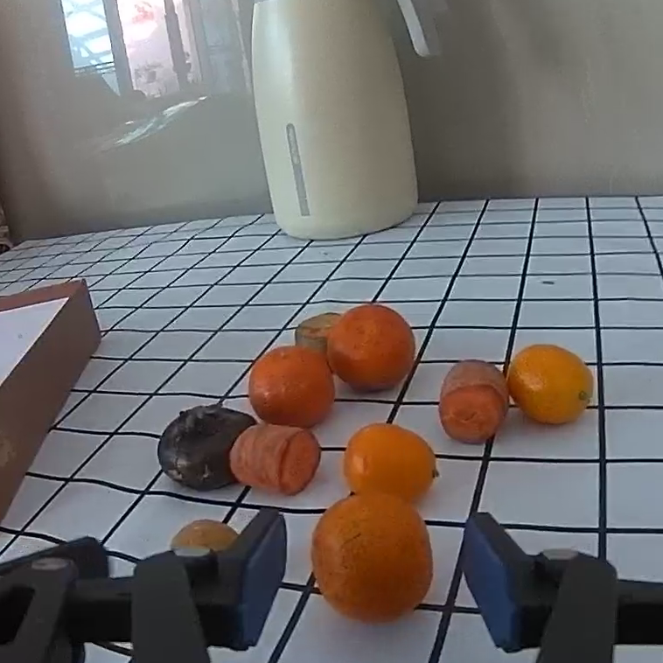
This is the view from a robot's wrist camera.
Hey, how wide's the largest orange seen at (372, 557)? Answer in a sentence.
The width of the largest orange seen at (372, 557) is 35 millimeters.
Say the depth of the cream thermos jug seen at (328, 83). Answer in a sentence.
The cream thermos jug seen at (328, 83) appears at a camera distance of 491 millimeters.
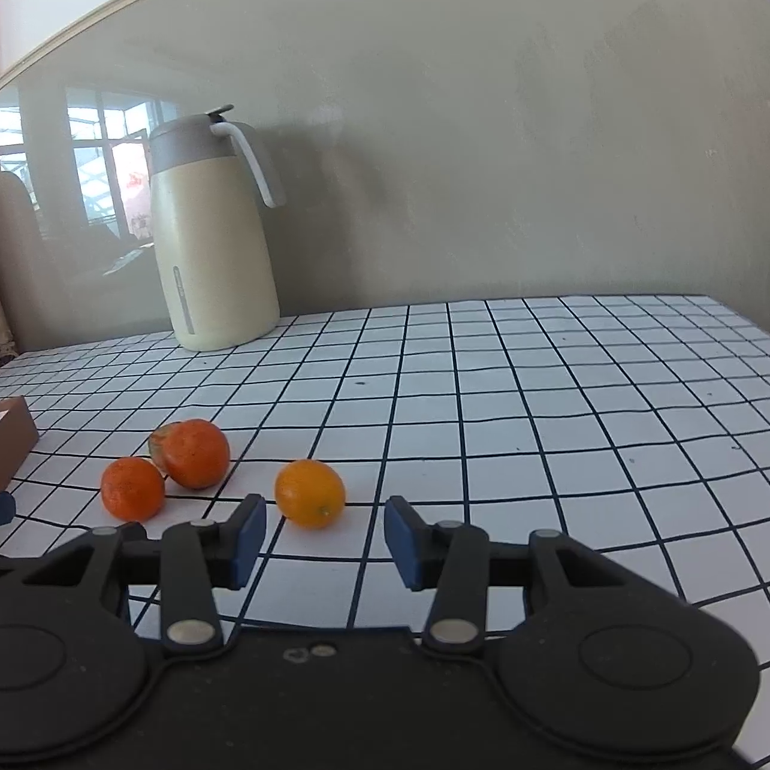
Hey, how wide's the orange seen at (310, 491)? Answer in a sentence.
The width of the orange seen at (310, 491) is 34 millimeters.
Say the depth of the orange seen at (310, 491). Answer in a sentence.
The orange seen at (310, 491) appears at a camera distance of 210 millimeters.
